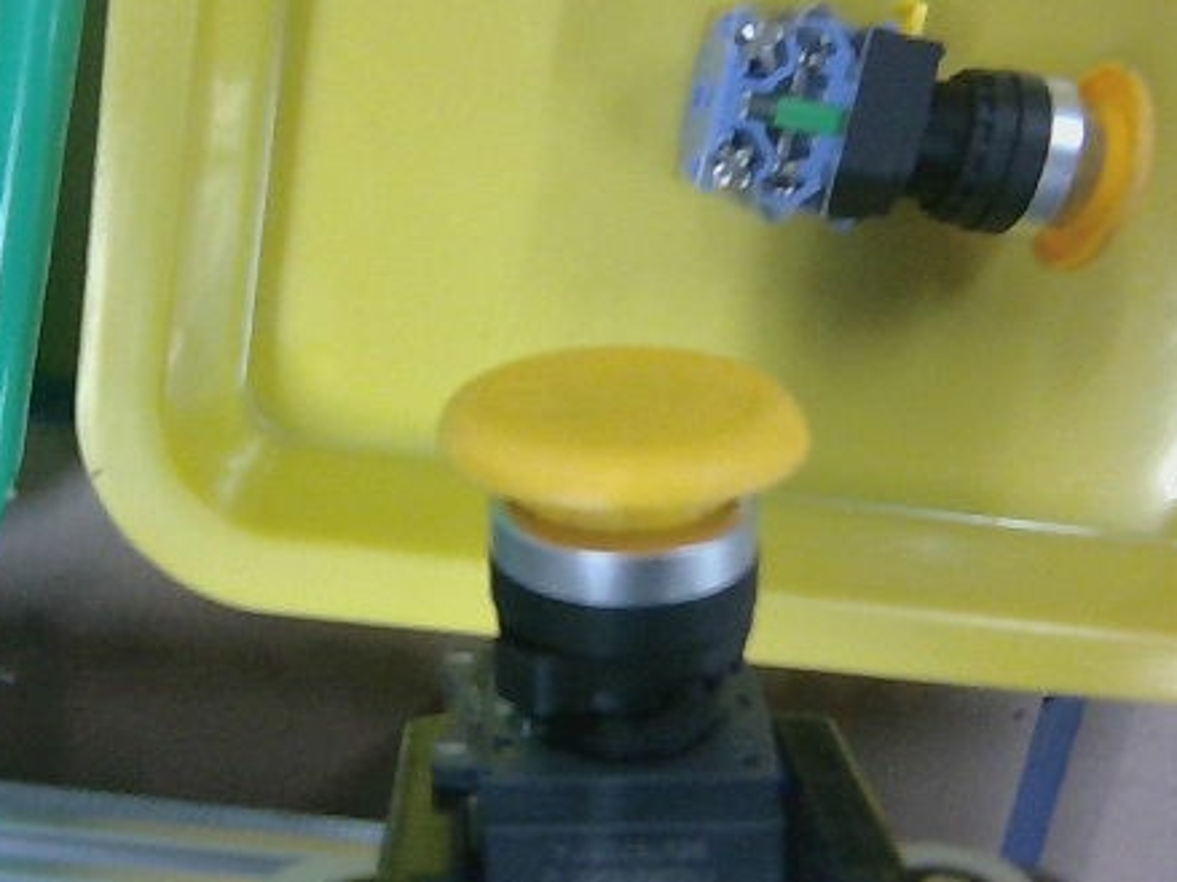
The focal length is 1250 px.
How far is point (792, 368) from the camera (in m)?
0.27
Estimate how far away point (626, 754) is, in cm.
12.4
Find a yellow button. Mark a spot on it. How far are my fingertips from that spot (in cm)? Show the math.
Where the fingertips would meet: at (617, 792), depth ≈ 16.0 cm
Yellow button: at (601, 438), depth ≈ 12.8 cm
Forward = object depth − fingertip depth = 12.8 − 16.0 = -3.2 cm
Right of the fingertips ≈ -0.4 cm
Down from the fingertips ≈ -4.8 cm
Distance = √(forward² + right² + down²) = √((-3.2)² + (-0.4)² + (-4.8)²) = 5.8 cm
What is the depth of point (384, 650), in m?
0.29
